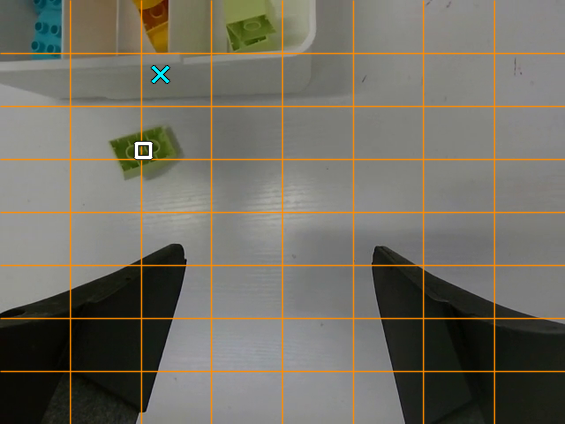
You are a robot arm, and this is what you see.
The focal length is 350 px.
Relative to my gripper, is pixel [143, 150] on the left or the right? Left.
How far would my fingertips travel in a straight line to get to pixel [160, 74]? 0.170 m.
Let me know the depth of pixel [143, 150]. 0.307 m.
